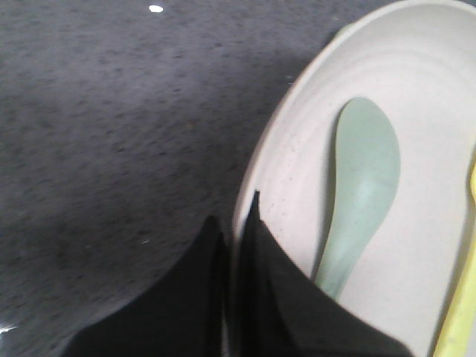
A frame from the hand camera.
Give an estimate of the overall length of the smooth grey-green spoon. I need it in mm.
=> Roughly 82 mm.
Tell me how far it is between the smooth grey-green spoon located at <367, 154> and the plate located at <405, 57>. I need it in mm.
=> Roughly 51 mm.
